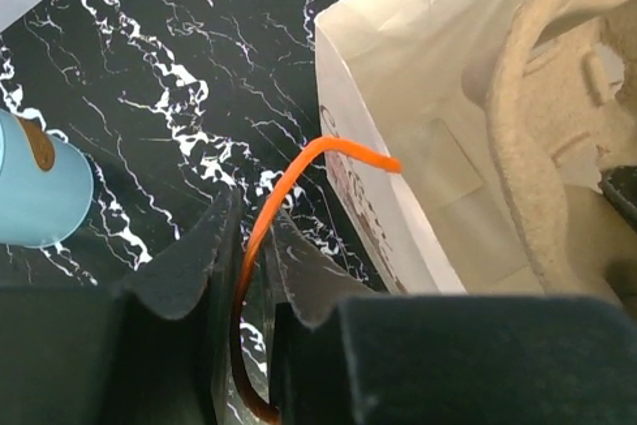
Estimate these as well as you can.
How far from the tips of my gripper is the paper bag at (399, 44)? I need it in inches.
4.9 inches
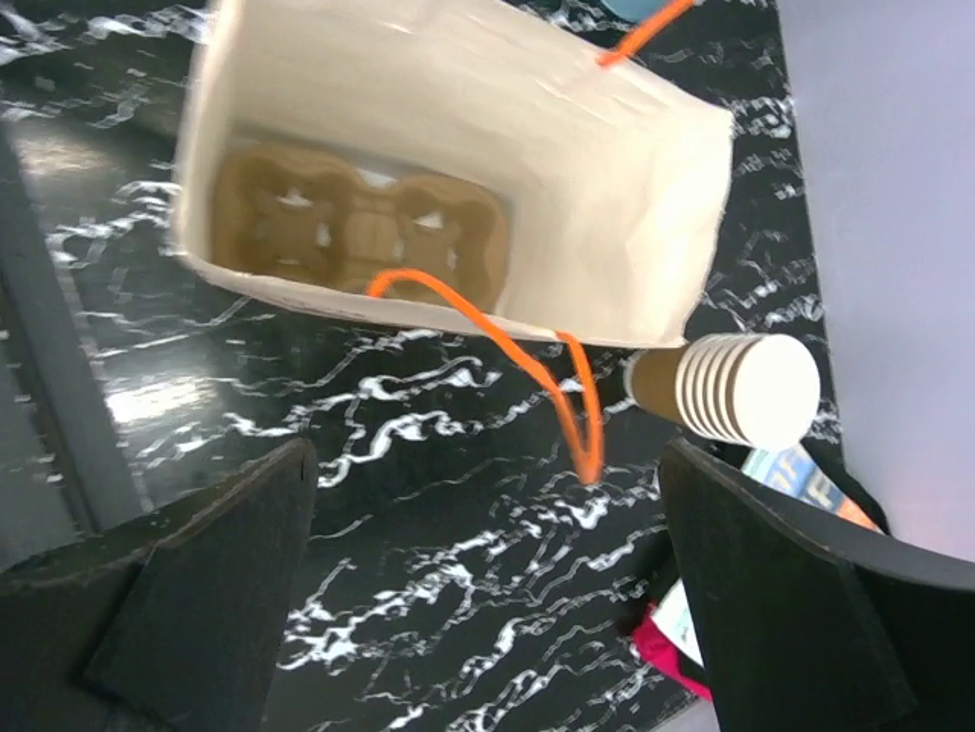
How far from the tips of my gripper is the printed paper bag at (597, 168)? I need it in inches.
8.9 inches
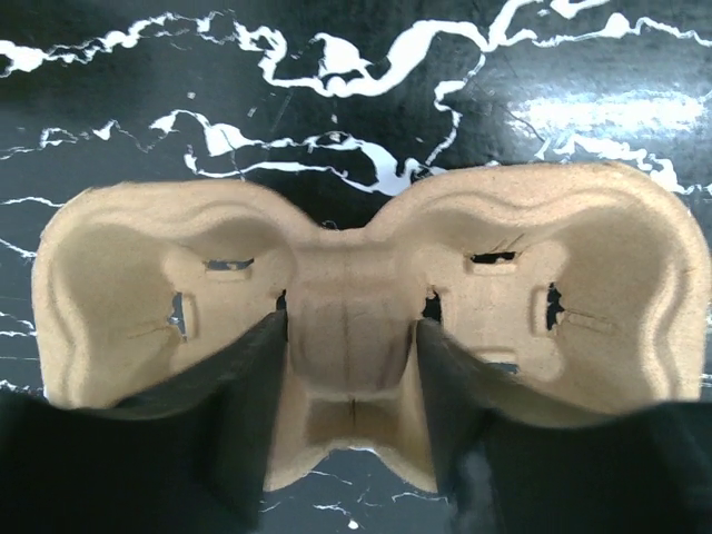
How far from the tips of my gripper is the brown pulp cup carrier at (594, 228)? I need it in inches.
3.4 inches
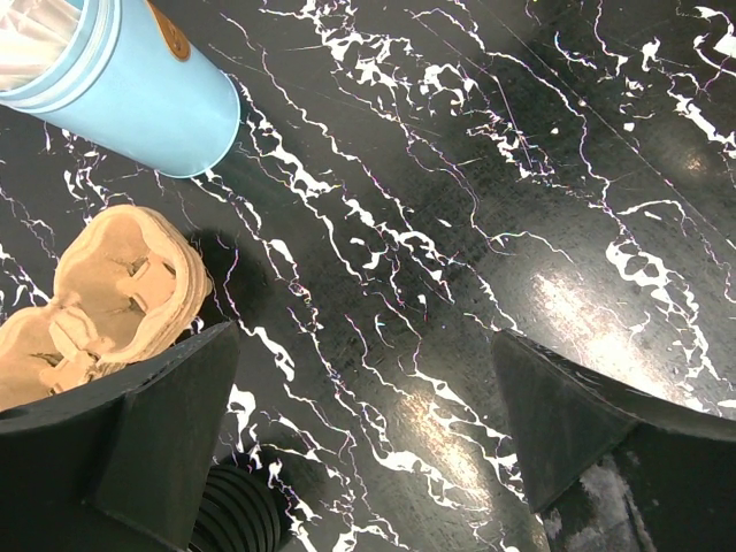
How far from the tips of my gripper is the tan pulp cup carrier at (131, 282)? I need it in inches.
11.7 inches
